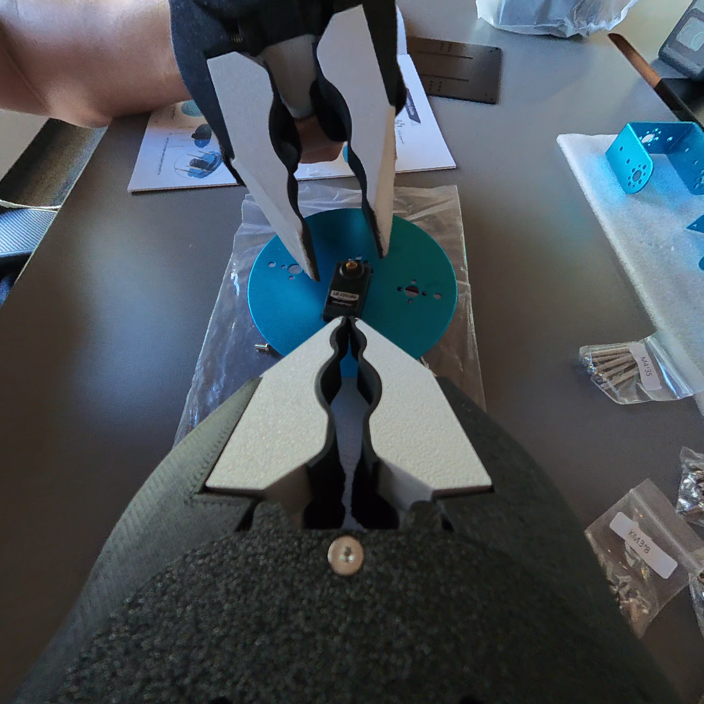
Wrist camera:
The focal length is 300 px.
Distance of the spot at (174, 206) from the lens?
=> Seen from the camera, the spot at (174, 206) lies at a depth of 24.4 cm.
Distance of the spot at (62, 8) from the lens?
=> Seen from the camera, the spot at (62, 8) lies at a depth of 24.6 cm.
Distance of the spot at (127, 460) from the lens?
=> Seen from the camera, the spot at (127, 460) lies at a depth of 15.9 cm.
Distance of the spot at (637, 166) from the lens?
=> Seen from the camera, the spot at (637, 166) lies at a depth of 24.0 cm.
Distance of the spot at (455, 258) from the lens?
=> Seen from the camera, the spot at (455, 258) lies at a depth of 22.1 cm.
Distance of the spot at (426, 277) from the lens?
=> Seen from the camera, the spot at (426, 277) lies at a depth of 17.4 cm.
